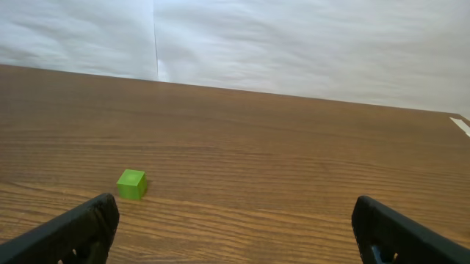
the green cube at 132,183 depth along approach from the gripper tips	135 mm.
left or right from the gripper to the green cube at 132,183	Left.
